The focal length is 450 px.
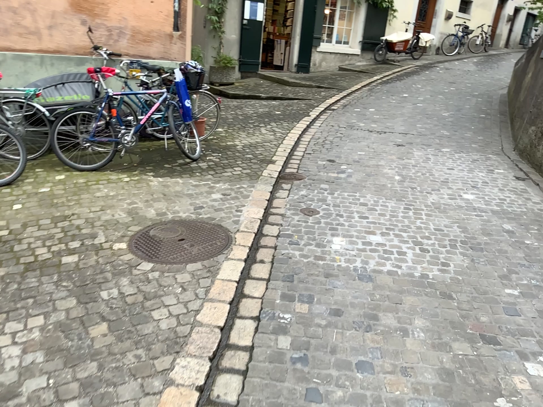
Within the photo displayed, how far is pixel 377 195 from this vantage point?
445cm

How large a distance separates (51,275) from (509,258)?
316cm

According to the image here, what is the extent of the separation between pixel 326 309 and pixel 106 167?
314 centimetres

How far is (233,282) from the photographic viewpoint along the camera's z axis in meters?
2.77

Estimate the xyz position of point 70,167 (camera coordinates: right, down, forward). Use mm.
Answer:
(-2060, -379, 4727)

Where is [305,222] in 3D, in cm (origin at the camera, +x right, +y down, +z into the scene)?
(32, 16, 377)

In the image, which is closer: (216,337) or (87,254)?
(216,337)

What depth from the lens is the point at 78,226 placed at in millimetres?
3441

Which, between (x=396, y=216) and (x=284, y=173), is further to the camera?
(x=284, y=173)

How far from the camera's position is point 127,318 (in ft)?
7.88

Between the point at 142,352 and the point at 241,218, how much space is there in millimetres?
1675

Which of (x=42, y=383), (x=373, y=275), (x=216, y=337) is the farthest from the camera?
(x=373, y=275)

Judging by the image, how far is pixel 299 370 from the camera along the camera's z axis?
2135 mm

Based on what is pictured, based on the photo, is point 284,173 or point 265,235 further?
point 284,173

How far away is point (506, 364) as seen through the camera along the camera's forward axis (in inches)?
88.6

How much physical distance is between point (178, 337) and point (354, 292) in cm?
113

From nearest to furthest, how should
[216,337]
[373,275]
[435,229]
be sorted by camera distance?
[216,337]
[373,275]
[435,229]

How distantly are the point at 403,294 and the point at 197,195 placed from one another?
2090 millimetres

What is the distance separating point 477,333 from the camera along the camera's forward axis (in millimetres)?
2477

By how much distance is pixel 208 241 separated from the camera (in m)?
3.26

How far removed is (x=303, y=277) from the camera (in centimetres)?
294

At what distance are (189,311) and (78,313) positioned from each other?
1.94 feet

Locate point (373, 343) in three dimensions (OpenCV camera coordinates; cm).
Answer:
(55, 73, 235)
